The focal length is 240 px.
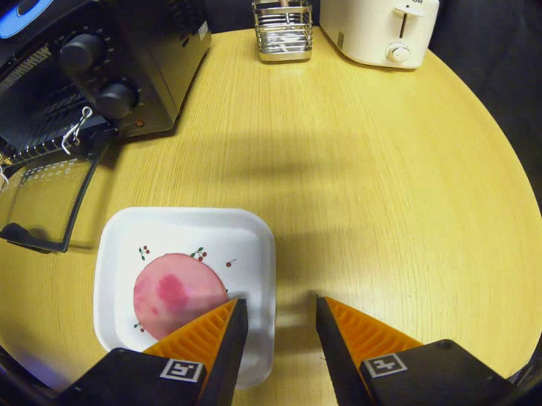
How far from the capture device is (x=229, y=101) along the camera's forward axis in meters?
0.244

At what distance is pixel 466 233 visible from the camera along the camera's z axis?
0.541 ft

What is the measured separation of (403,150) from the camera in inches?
8.04

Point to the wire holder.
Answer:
(283, 31)

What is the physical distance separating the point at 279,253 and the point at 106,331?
0.175m

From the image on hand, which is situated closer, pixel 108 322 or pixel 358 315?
pixel 358 315

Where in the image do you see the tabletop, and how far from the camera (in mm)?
[363, 171], 198 mm

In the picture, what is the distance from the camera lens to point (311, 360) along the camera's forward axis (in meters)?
0.138

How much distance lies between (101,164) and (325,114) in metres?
0.256

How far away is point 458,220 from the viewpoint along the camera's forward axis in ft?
0.560

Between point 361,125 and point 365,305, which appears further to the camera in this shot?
point 361,125

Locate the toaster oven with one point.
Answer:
(132,37)

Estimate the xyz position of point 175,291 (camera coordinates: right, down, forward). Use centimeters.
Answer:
(-7.2, 7.6, 16.3)

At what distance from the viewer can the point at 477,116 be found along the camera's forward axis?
0.218m

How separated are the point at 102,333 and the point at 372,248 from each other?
0.242 meters

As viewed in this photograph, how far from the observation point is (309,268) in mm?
170

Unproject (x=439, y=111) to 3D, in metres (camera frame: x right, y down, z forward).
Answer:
(0.201, -0.128, 0.222)

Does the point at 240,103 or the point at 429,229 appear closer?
the point at 429,229

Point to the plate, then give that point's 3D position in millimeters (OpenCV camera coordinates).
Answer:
(252, 245), at (-14, 36, 181)

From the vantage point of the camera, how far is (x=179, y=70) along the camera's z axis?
21.0cm

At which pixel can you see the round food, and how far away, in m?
(178,293), 0.162 m

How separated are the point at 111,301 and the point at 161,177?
14.2 centimetres
